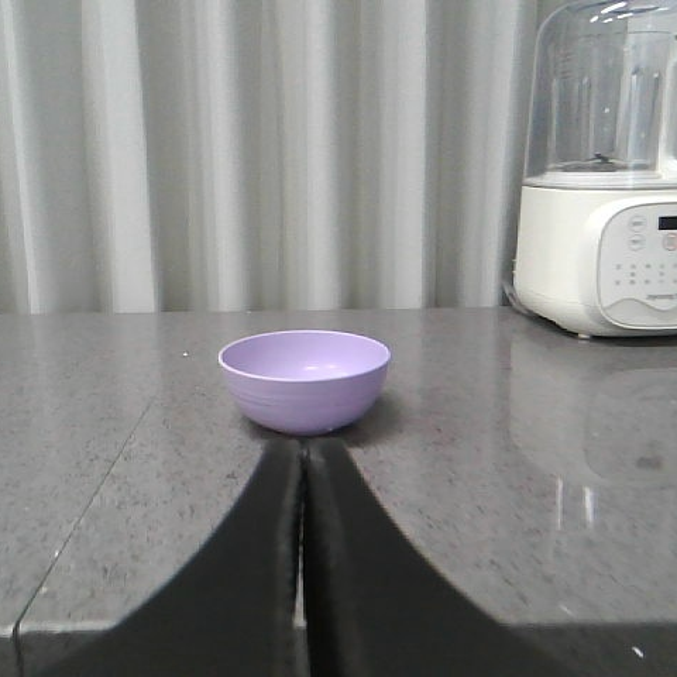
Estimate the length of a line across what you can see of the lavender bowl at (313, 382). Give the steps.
True span: about 11.4 cm
Edge pixels: (226, 382), (382, 382)
Apparent span = 382 - 226 = 156 px
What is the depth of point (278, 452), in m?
0.111
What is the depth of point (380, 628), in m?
0.066
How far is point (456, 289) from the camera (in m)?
0.983
